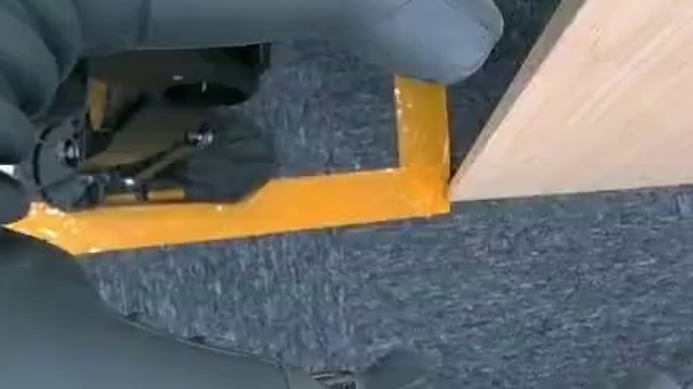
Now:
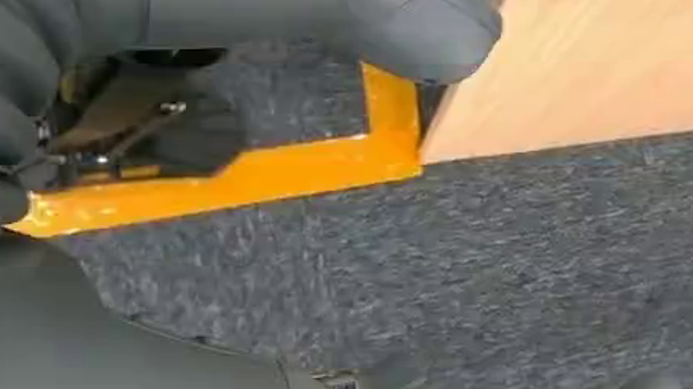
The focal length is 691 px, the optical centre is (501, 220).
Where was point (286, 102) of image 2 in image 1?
[317, 131]
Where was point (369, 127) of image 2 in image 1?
[399, 161]
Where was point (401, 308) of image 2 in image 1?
[419, 348]
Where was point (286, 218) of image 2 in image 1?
[310, 249]
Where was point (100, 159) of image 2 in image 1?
[128, 181]
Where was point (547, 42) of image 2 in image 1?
[588, 98]
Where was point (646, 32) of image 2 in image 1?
[692, 93]
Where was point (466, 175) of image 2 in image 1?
[494, 215]
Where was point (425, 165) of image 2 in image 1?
[453, 203]
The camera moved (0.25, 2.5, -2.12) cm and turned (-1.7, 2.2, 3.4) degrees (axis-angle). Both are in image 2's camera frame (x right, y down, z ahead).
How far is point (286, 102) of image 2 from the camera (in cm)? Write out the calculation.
In image 1: (317, 131)
Lens distortion: small
With the camera's turn undone = (317, 131) rotated by (1.7, -2.2, -3.4) degrees = (282, 121)
Disparity in y = 121 - 102 = 19 px
Pixels from centre = 121 - 220 = -99 px
Depth = (focal length · move down - pixels from centre · move ahead) / disparity = (691 · 2.5 - (-99) · (-2.12)) / 19 = (1727.5 - 209.88) / 19 = 1517.62 / 19 = 79.9 cm
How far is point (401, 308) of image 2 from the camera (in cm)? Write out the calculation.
In image 1: (419, 348)
Lens distortion: small
With the camera's turn undone = (419, 348) rotated by (1.7, -2.2, -3.4) degrees = (400, 333)
Disparity in y = 333 - 308 = 25 px
Pixels from centre = 333 - 220 = 113 px
Depth = (focal length · move down - pixels from centre · move ahead) / disparity = (691 · 2.5 - 113 · (-2.12)) / 25 = (1727.5 - (-239.56)) / 25 = 1967.06 / 25 = 78.7 cm
